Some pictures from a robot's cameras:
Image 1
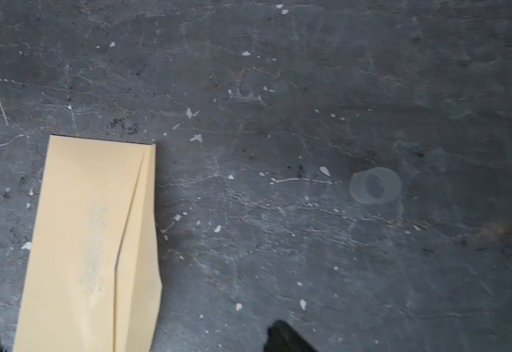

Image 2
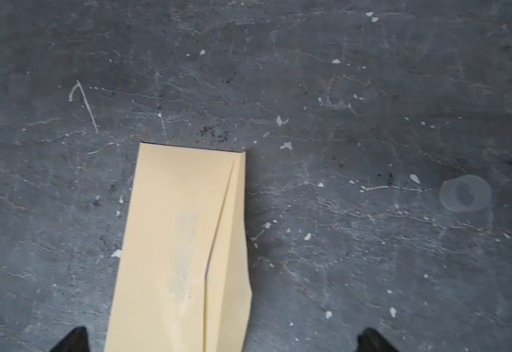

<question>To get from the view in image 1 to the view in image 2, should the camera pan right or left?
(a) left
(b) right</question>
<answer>(a)</answer>
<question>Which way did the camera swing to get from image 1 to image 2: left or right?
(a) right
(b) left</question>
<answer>(b)</answer>
